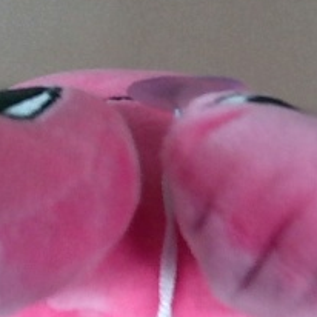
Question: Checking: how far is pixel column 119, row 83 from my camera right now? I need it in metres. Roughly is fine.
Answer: approximately 0.25 m

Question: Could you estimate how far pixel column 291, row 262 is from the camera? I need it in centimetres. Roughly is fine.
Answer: approximately 9 cm

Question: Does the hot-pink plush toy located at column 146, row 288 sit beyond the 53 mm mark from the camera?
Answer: yes

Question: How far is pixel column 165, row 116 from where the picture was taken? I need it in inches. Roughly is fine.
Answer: approximately 5 in

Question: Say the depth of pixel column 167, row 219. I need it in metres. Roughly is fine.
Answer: approximately 0.12 m

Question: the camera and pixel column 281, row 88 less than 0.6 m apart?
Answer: yes

